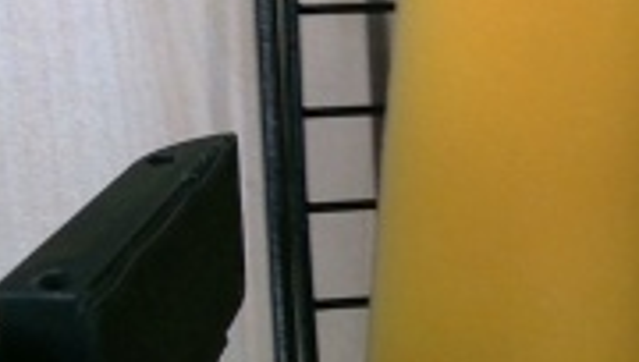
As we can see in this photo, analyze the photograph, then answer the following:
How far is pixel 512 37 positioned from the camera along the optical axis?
0.340ft

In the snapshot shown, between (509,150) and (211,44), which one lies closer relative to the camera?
(509,150)

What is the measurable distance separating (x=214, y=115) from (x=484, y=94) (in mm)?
85

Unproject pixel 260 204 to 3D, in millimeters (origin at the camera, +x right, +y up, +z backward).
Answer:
(-12, -5, -180)

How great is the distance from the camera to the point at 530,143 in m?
0.105

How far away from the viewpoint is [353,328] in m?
0.182

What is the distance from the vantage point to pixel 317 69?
6.87 inches

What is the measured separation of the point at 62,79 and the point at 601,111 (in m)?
0.121

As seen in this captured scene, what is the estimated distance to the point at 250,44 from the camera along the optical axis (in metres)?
0.175

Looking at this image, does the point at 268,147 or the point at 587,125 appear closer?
the point at 587,125

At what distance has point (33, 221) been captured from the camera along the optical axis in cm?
18.3

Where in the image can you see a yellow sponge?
(612, 228)

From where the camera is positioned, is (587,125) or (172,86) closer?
(587,125)

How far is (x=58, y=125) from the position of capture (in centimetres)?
17.9

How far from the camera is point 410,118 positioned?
0.358ft

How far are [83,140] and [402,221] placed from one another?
0.308ft

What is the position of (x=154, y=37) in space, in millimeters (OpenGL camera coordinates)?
(-35, 32, -175)
